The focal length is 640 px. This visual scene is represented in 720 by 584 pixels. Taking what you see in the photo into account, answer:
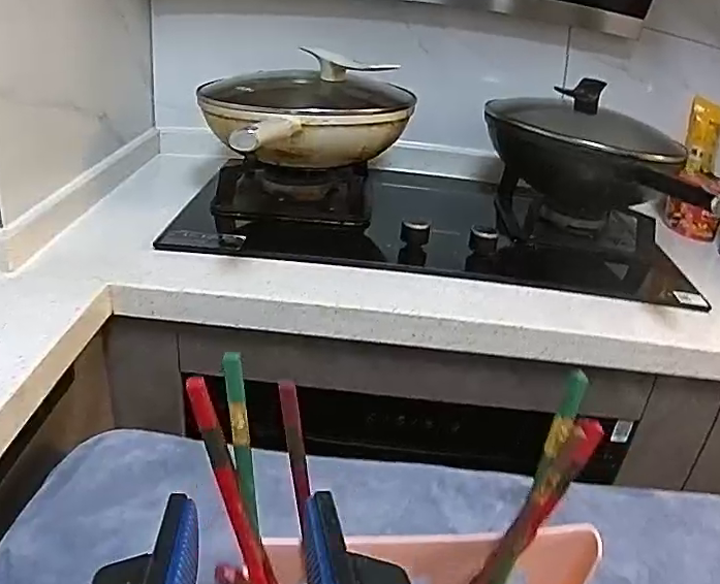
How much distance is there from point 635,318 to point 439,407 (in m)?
0.277

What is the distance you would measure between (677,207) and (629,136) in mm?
343

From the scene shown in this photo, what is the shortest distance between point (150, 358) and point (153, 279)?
106mm

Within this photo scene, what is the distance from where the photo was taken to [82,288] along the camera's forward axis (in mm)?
682

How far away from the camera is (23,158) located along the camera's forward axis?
714mm

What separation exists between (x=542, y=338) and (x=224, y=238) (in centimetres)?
42.0

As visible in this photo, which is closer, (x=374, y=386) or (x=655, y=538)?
(x=655, y=538)

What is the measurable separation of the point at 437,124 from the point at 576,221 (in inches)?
14.79

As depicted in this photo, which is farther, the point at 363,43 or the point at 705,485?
the point at 363,43

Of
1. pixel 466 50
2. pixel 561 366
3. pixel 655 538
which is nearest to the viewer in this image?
pixel 655 538

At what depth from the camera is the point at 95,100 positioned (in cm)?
91.4

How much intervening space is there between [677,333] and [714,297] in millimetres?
184

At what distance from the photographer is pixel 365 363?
2.424 ft

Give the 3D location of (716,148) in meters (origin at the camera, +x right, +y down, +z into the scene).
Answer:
(0.741, -0.302, 1.136)

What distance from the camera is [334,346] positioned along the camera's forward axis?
0.729 m

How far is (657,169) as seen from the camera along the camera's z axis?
73.4 centimetres

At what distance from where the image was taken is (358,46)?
1.138 m

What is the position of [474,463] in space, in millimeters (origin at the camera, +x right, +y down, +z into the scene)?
(155, 221, 806)

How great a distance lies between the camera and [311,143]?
2.699 feet

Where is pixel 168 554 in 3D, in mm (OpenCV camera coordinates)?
(-31, 43, 95)

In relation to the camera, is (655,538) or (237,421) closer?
(237,421)

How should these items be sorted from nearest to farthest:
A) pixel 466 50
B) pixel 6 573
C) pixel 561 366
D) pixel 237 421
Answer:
pixel 237 421
pixel 6 573
pixel 561 366
pixel 466 50

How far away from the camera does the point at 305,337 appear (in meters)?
0.727
